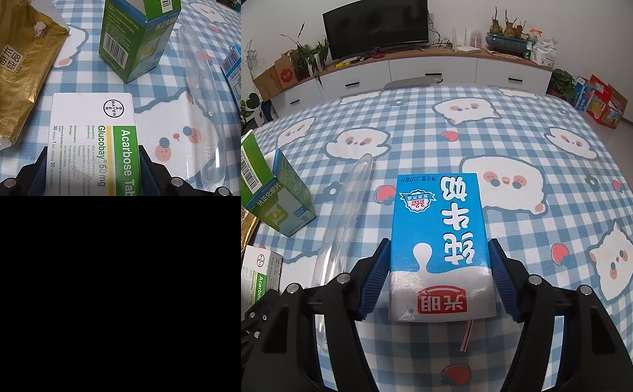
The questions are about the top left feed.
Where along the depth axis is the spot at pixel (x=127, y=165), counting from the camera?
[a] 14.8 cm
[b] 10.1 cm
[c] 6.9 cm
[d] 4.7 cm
b

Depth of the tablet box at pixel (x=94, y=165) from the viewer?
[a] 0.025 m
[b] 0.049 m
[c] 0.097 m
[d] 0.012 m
c

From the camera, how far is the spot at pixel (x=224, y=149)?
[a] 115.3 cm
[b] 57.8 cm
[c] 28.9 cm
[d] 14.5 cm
d

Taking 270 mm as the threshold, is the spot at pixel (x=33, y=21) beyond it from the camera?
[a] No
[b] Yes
a

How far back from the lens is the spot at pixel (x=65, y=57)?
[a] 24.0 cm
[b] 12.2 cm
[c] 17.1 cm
c

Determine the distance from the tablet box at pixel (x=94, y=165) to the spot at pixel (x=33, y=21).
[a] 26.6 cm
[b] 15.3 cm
b

